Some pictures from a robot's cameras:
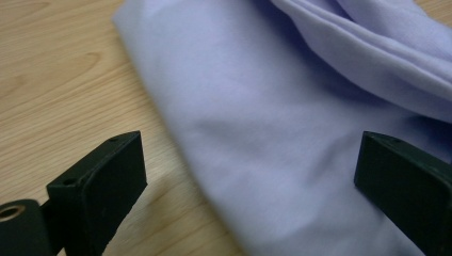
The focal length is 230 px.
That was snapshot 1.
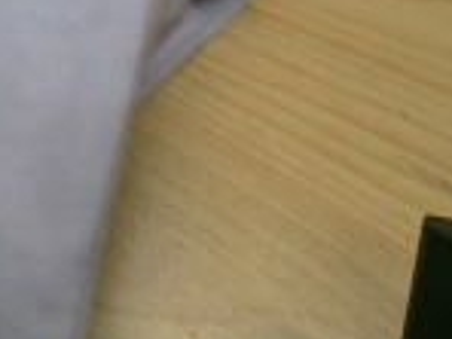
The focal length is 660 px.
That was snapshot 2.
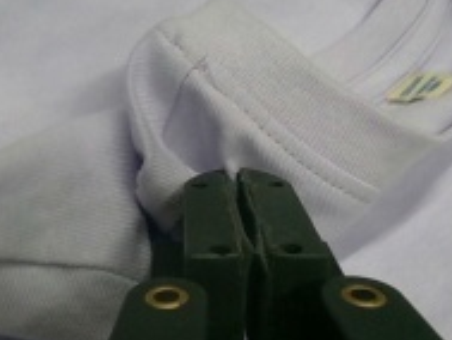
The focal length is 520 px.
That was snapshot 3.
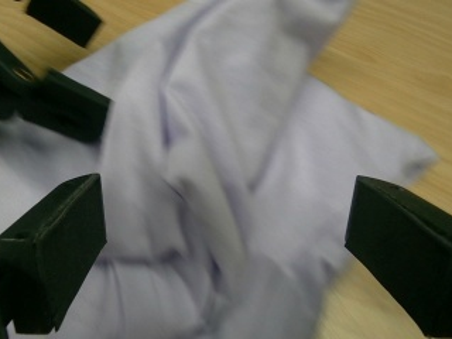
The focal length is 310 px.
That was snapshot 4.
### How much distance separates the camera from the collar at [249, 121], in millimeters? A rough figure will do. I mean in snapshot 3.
129

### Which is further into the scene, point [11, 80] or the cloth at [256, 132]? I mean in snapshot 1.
point [11, 80]

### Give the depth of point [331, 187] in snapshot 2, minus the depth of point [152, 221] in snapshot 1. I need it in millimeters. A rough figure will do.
38

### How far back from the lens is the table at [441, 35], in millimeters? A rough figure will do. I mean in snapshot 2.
170

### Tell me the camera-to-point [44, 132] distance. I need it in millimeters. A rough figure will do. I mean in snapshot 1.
117

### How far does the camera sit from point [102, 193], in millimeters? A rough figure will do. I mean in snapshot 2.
121

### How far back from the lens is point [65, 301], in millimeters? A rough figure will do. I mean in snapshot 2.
110

